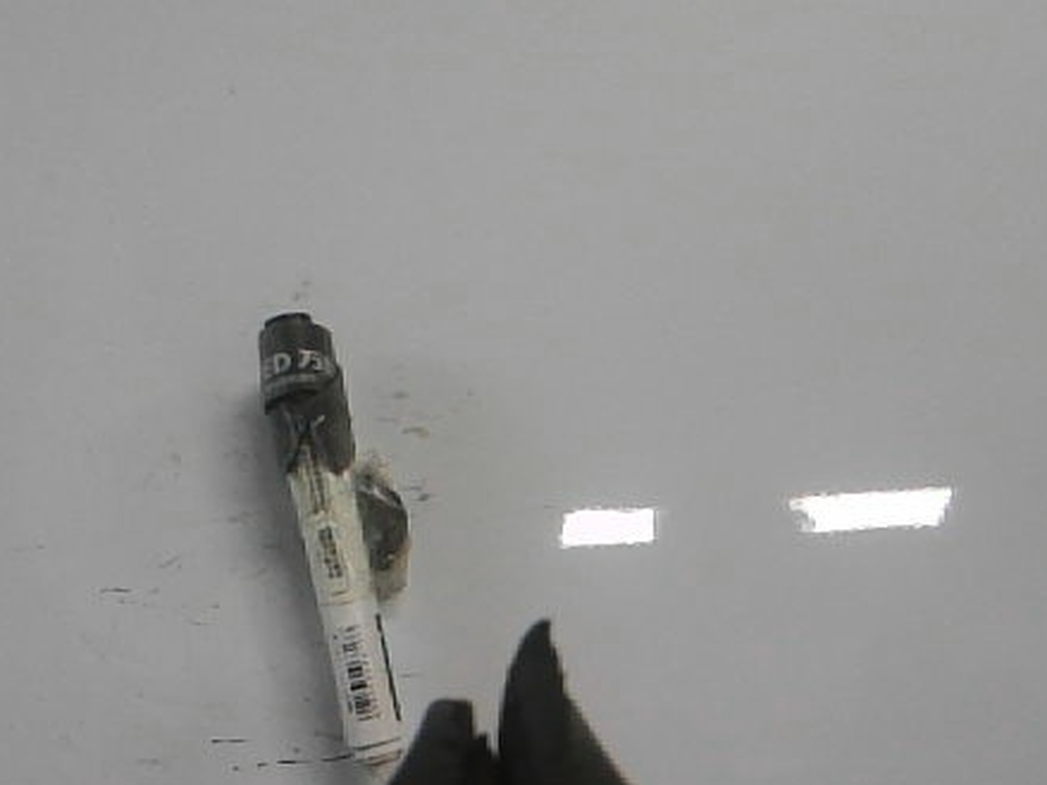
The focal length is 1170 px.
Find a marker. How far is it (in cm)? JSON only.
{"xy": [306, 411], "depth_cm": 29.8}
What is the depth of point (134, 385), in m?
0.33
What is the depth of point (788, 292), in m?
0.34
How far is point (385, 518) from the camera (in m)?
0.32
